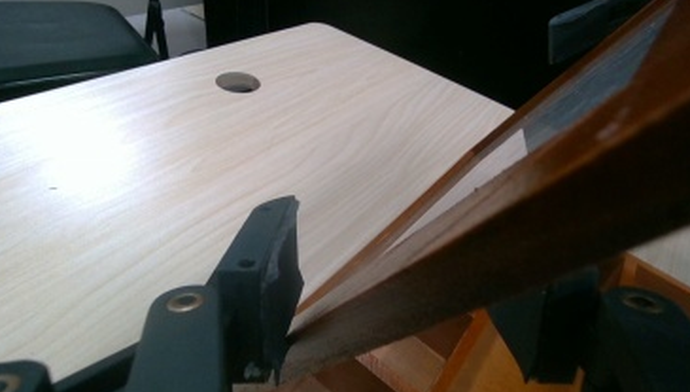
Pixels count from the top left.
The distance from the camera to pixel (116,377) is 6.4 cm.
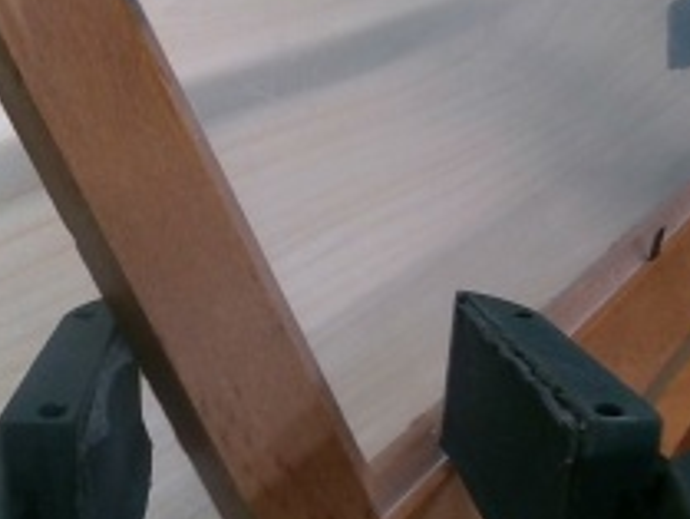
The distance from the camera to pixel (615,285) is 15.7 cm.
